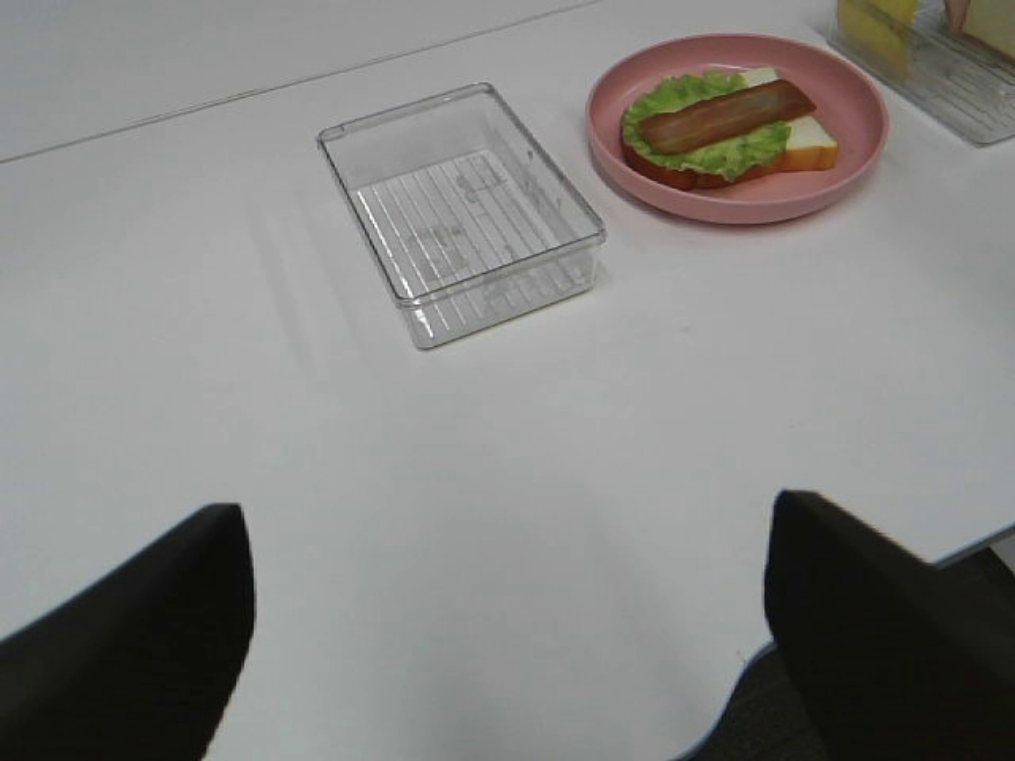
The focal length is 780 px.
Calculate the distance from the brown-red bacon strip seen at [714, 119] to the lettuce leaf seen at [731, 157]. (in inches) 1.5 inches.
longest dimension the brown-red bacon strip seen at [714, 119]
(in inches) 4.8 inches.
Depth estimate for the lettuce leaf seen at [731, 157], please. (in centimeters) 53.6 centimeters.
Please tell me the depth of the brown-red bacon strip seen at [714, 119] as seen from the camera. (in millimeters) 555 millimeters.
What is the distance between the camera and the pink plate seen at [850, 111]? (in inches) 22.7 inches.
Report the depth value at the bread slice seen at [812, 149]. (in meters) 0.543 meters.
